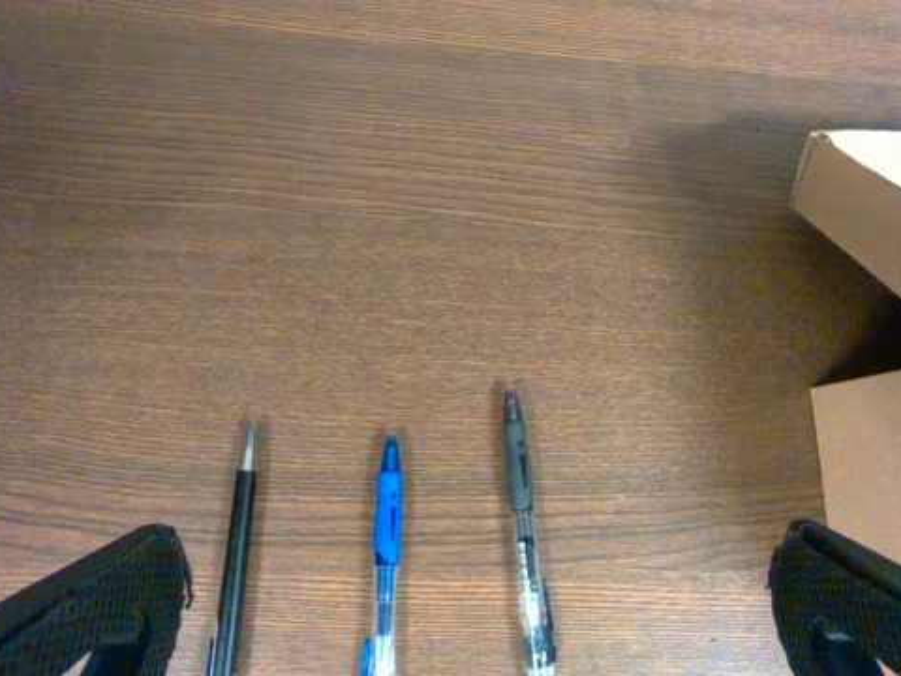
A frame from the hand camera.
To slide the black pen at (226, 641) away from the blue pen at (387, 524), which way should I push it, right or left, from the camera's view?
left
To crop the black pen at (226, 641) out of the photo while keeping the blue pen at (387, 524), which edge should you trim from: top or bottom?
bottom
Should a person facing the camera turn left to look at the black pen at (226, 641)?
no
Moving from the blue pen at (387, 524) to the grey pen at (534, 584), does the horizontal pixel coordinate increase?
yes
